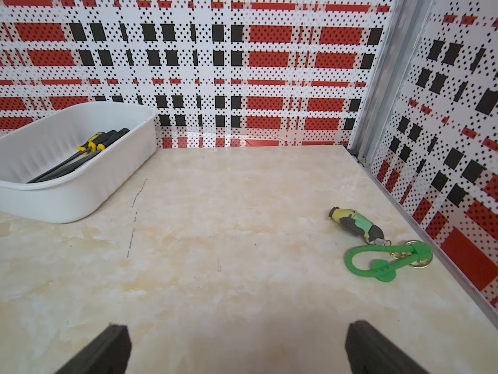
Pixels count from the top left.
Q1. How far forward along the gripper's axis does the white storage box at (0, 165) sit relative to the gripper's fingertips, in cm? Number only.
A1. 24.7

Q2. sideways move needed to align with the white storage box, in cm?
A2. left: 32.0

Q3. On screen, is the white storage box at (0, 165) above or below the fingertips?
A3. above

